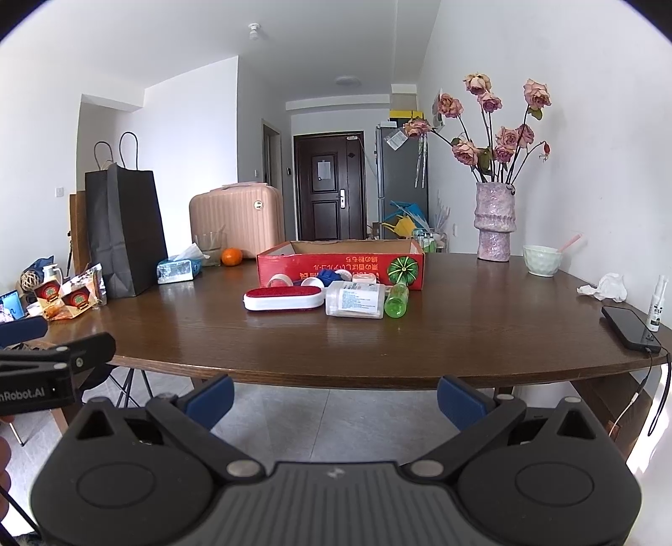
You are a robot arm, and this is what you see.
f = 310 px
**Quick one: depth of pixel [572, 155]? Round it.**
60 centimeters or so.

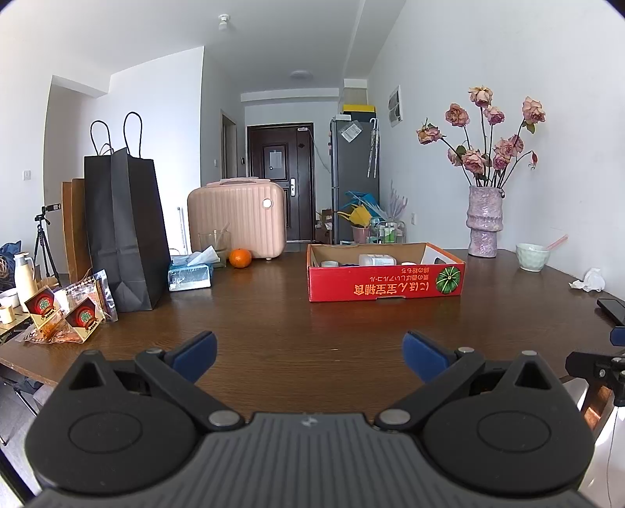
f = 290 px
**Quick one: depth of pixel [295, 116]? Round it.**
465 centimeters or so.

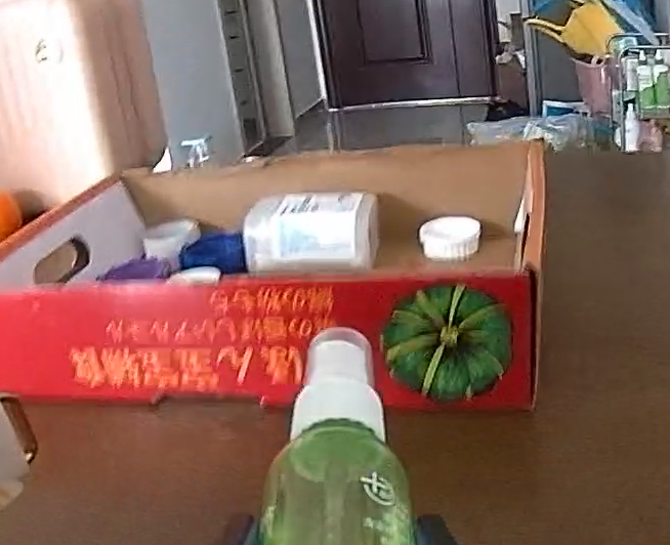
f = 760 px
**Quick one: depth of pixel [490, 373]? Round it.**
32 centimeters or so.

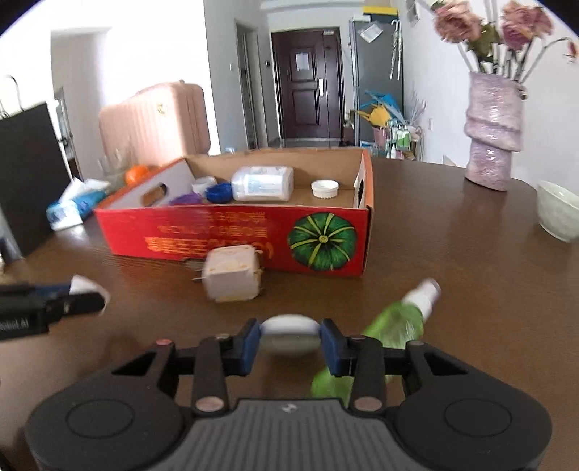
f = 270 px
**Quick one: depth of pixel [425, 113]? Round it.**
156 centimeters or so.

